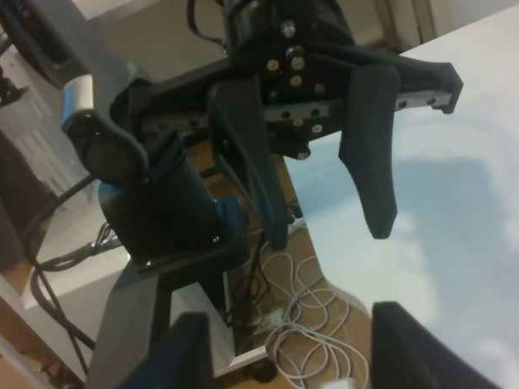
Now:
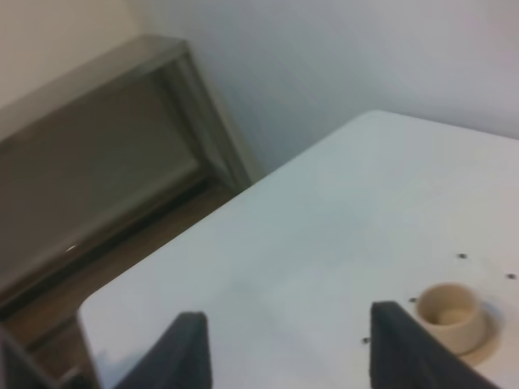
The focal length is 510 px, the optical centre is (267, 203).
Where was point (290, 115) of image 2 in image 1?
out of view
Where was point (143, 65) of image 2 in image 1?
out of view
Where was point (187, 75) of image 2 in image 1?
out of view
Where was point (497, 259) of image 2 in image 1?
out of view
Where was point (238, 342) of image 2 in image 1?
[441, 163]
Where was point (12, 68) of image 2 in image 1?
out of view
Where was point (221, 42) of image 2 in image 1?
out of view
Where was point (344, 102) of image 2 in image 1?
out of view
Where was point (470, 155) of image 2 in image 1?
out of view
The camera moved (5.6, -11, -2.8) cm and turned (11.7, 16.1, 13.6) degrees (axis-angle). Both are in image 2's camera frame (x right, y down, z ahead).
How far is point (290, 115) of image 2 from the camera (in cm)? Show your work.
In image 1: out of view, so can't triangulate
Estimated depth ≈ 117.7 cm
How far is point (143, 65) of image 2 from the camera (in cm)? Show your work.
In image 1: out of view, so can't triangulate
Estimated depth ≈ 149.4 cm
